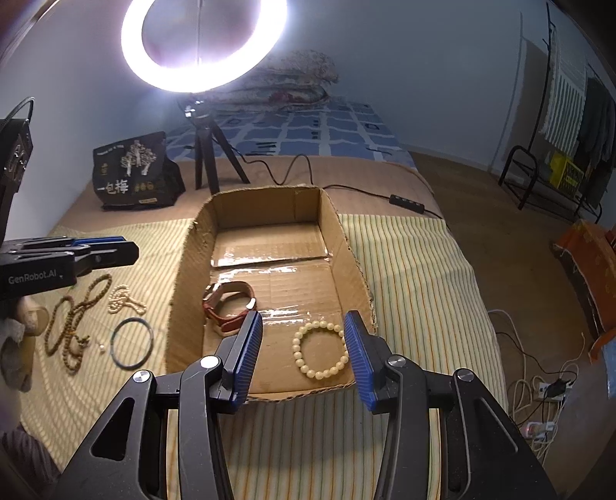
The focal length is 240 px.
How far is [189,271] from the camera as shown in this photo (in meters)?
0.241

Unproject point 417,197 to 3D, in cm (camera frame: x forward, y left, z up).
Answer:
(44.5, -24.0, 12.2)

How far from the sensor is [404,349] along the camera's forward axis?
22.7 centimetres

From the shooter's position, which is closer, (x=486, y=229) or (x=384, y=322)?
(x=384, y=322)

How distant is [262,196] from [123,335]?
10.78 inches

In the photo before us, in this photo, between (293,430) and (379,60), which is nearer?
(293,430)

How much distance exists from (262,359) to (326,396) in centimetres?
7.3

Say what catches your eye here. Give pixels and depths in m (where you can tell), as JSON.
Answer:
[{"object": "cream bead bracelet", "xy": [319, 352]}, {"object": "brown bead strands", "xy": [73, 319]}, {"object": "red-strapped watch", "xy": [227, 306], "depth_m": 0.261}, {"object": "small pearl-like strand", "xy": [123, 299]}, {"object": "dark thin bangle", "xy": [132, 342]}, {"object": "cardboard box", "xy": [345, 251], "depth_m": 0.255}]

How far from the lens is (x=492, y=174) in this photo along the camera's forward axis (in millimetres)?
1434

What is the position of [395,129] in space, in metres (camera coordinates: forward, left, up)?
(1.422, -0.661, 0.898)

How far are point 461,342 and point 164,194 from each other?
0.542m

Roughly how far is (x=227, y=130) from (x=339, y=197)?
2.059 ft

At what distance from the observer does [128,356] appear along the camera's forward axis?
0.683 feet

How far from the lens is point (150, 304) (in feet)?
0.853

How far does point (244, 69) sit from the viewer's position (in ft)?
0.865

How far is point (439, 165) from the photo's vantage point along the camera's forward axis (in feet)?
4.606

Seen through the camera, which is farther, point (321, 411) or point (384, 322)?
point (384, 322)

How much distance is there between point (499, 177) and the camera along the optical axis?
4.610 ft
